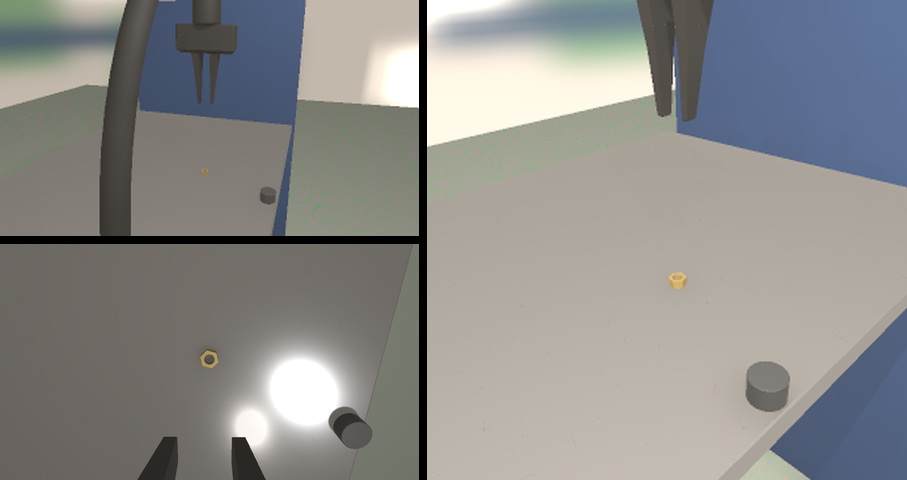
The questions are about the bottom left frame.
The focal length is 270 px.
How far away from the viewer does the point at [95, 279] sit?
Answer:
30.7 centimeters, roughly.
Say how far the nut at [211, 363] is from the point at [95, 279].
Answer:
I get 16.3 centimeters.
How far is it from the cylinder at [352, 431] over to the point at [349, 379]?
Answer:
That's roughly 6.0 centimeters.
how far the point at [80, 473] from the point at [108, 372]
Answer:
My estimate is 15.4 centimeters.
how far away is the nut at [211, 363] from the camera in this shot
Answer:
Depth: 31.8 centimeters.
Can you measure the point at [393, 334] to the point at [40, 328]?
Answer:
~136.1 centimeters
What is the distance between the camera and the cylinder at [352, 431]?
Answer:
Close to 31.6 centimeters.
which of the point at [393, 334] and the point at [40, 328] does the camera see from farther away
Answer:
The point at [393, 334] lies farther out.
